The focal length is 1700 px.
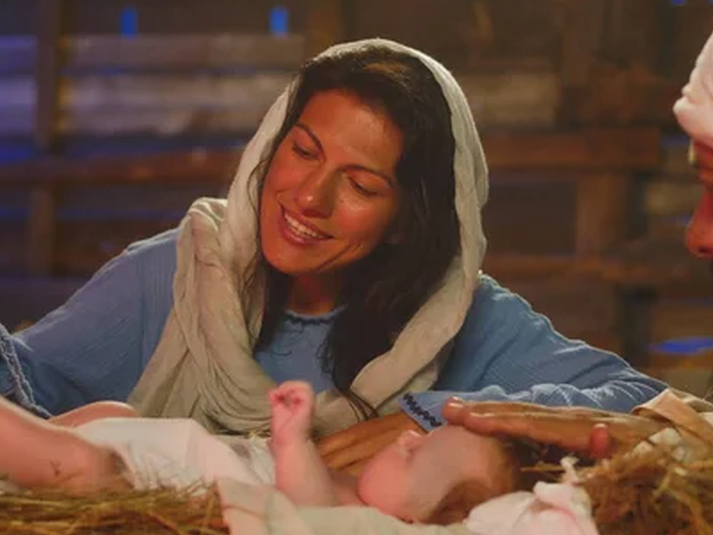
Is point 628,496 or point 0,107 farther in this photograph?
point 0,107

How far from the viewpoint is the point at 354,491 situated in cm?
324

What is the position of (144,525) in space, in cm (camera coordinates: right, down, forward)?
(-35, 42, 280)

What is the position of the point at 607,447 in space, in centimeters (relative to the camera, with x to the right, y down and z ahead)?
(45, 32, 302)

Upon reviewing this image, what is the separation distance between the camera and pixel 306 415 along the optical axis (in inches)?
121

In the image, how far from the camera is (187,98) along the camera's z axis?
7.86 metres

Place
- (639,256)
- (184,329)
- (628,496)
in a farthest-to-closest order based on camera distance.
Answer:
(639,256), (184,329), (628,496)

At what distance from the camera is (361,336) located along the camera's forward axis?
13.2 ft

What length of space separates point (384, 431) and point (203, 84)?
454 cm

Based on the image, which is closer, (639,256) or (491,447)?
(491,447)

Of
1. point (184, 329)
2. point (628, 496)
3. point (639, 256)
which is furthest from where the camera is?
point (639, 256)

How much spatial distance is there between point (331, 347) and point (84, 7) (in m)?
4.49

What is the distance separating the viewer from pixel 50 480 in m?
3.14

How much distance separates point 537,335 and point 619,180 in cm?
310

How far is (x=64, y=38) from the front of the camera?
8.06 meters

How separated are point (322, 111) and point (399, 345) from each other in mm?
569

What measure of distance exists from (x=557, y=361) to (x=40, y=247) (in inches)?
175

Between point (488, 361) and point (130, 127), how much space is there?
13.7ft

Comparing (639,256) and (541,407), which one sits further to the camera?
(639,256)

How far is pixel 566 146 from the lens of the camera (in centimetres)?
714

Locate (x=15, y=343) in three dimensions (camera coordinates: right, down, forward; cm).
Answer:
(-80, 18, 400)

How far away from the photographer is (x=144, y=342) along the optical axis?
4.15m

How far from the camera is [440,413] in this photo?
349cm
